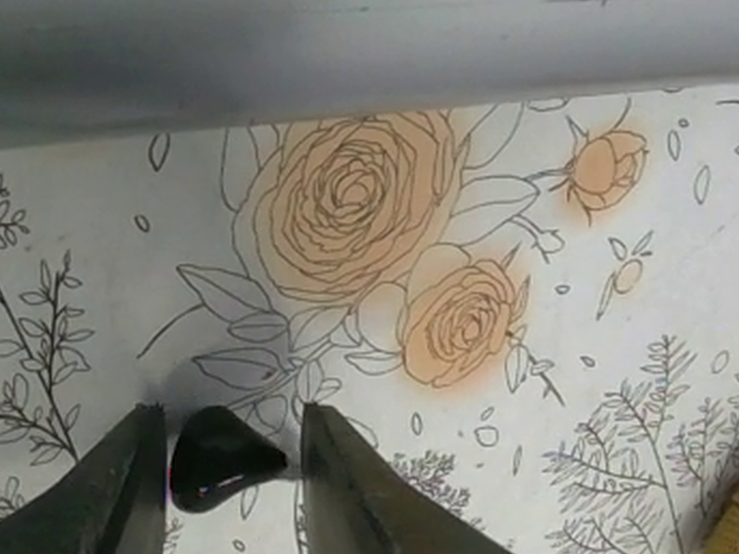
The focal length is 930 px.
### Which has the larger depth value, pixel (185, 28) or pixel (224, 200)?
pixel (224, 200)

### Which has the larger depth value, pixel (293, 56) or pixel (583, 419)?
pixel (583, 419)

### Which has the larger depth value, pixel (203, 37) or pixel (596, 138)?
pixel (596, 138)

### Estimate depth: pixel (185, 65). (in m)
0.090m

